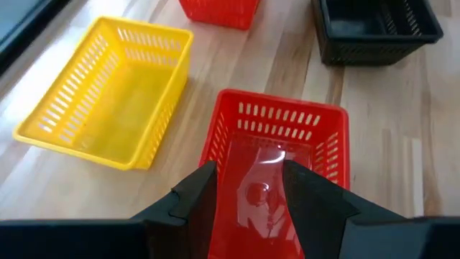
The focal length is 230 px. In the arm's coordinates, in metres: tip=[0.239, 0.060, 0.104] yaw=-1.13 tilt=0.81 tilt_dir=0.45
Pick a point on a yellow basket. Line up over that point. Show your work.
Yellow basket: at (98, 119)
Going straight down, the gripper lands at: (244, 210)
Error right in the picture: about -0.166 m
Error up in the picture: about 0.100 m
Picture right, in the arm's axes = (cos(yaw), sin(yaw)) = (cos(-1.13), sin(-1.13)) = (0.427, -0.904)
Picture up, in the arm's axes = (-sin(yaw), cos(yaw)) = (0.904, 0.427)
Move = error right * picture right + error up * picture up = -0.166 * (0.427, -0.904) + 0.100 * (0.904, 0.427) = (0.020, 0.193) m
New position = tip + move = (0.239, 0.060) + (0.020, 0.193) = (0.259, 0.253) m
Length of the move = sqrt(0.020^2 + 0.193^2) = 0.194 m
Lined up already (within 0.02 m)? 0.194 >= 0.02, so no
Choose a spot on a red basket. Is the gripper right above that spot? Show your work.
Red basket: at (226, 13)
Going straight down, the gripper lands at: (244, 210)
Error right in the picture: about -0.019 m
Error up in the picture: about 0.245 m
Picture right, in the arm's axes = (cos(yaw), sin(yaw)) = (cos(-1.13), sin(-1.13)) = (0.427, -0.904)
Picture up, in the arm's axes = (-sin(yaw), cos(yaw)) = (0.904, 0.427)
Move = error right * picture right + error up * picture up = -0.019 * (0.427, -0.904) + 0.245 * (0.904, 0.427) = (0.213, 0.122) m
New position = tip + move = (0.239, 0.060) + (0.213, 0.122) = (0.452, 0.182) m
Length of the move = sqrt(0.213^2 + 0.122^2) = 0.245 m
Lined up (within 0.02 m)? 0.245 >= 0.02, so no
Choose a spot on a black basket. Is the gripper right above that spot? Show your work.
Black basket: at (355, 39)
Going straight down, the gripper lands at: (244, 210)
Error right in the picture: about 0.117 m
Error up in the picture: about 0.161 m
Picture right, in the arm's axes = (cos(yaw), sin(yaw)) = (cos(-1.13), sin(-1.13)) = (0.427, -0.904)
Picture up, in the arm's axes = (-sin(yaw), cos(yaw)) = (0.904, 0.427)
Move = error right * picture right + error up * picture up = 0.117 * (0.427, -0.904) + 0.161 * (0.904, 0.427) = (0.196, -0.037) m
New position = tip + move = (0.239, 0.060) + (0.196, -0.037) = (0.435, 0.023) m
Length of the move = sqrt(0.196^2 + (-0.037)^2) = 0.199 m
Lined up (within 0.02 m)? 0.199 >= 0.02, so no
